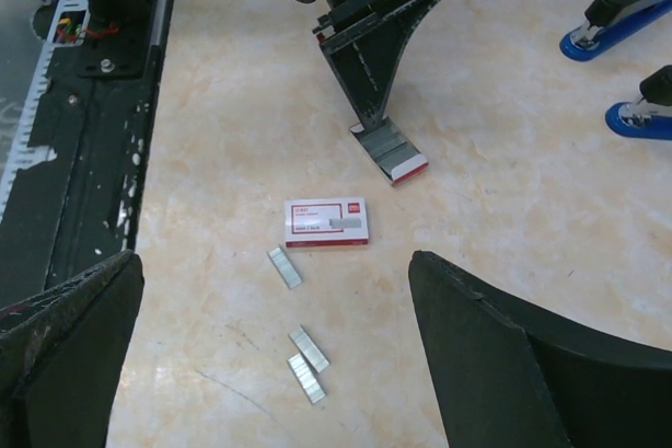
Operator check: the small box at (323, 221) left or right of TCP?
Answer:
Confirmed: right.
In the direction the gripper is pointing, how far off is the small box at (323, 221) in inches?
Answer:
Something like 6.3 in.
